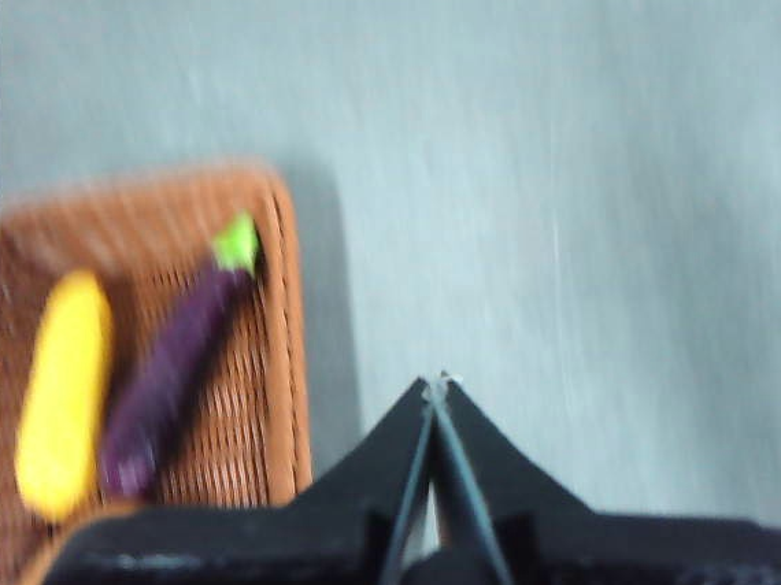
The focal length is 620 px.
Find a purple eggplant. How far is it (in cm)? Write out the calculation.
Position in the image: (177, 365)
Opposite edges: (111, 495), (245, 213)
Span in pixels = sqrt((245 - 111)^2 + (495 - 213)^2) = 312 px
True span: about 17.6 cm
Distance from the camera = focal length * true span / span in pixels = 620 * 17.6 / 312 = 35.0 cm
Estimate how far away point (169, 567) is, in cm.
5.2
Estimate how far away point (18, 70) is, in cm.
49.1
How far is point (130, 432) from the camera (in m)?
0.336
